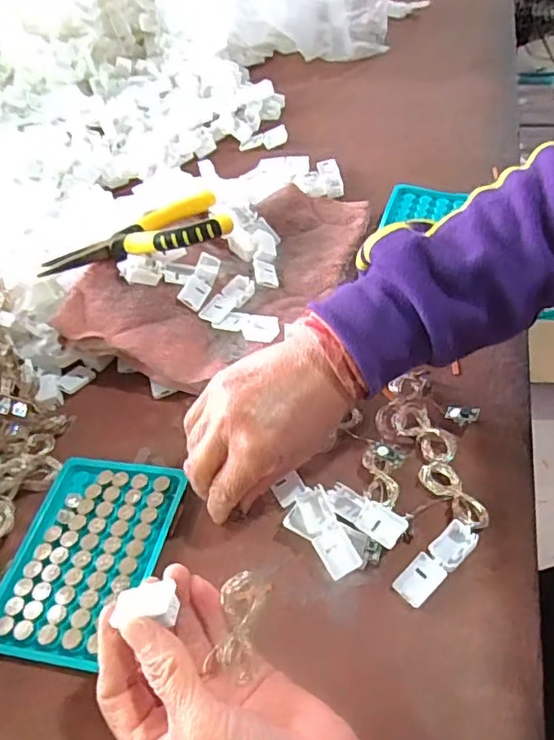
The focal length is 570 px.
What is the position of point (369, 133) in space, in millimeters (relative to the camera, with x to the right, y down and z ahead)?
(108, -266, 671)

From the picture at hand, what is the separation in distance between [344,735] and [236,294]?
33.9cm

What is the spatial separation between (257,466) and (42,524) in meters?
0.168

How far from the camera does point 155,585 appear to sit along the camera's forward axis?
0.263 metres

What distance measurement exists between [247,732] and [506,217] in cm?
28.9

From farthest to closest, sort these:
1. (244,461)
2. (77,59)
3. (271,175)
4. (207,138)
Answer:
(77,59) → (207,138) → (271,175) → (244,461)

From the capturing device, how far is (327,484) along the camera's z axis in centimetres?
37.2

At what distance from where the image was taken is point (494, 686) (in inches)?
10.86

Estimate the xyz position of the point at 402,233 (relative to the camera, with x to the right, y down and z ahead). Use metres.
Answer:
(0.074, -0.078, 0.337)

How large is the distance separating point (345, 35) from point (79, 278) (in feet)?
1.660

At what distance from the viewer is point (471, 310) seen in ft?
1.084

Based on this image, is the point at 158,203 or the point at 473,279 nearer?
the point at 473,279

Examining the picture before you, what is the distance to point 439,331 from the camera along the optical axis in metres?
0.332

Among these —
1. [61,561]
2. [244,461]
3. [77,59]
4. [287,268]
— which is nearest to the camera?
[244,461]

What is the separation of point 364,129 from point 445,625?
560 mm

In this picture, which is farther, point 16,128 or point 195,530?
point 16,128

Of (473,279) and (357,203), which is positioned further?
(357,203)

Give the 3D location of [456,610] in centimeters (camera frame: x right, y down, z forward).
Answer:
(10.1, 13.5, 30.4)

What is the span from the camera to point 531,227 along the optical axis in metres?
0.313

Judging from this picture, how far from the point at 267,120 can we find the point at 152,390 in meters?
0.418

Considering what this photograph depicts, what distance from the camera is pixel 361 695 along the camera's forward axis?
0.943 ft

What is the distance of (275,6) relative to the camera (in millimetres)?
736

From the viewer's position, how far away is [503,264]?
1.034 feet
